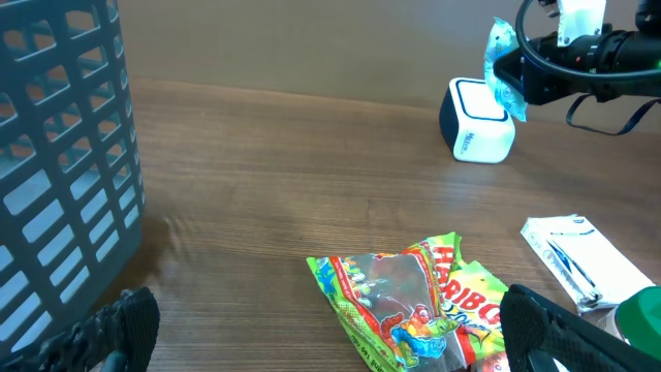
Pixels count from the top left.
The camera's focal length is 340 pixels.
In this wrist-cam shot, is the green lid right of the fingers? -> yes
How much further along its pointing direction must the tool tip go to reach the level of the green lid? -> 4.4 inches
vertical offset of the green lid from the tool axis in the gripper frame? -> down: 4.7 inches
